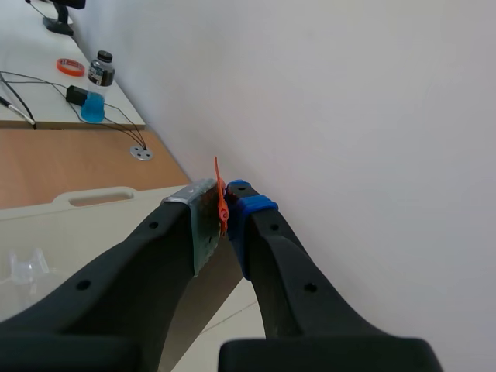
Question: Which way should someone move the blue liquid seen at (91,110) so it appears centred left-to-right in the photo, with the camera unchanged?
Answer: right

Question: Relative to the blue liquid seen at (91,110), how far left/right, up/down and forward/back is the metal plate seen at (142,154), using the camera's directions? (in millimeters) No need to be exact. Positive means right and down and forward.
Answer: 149, 137, 36

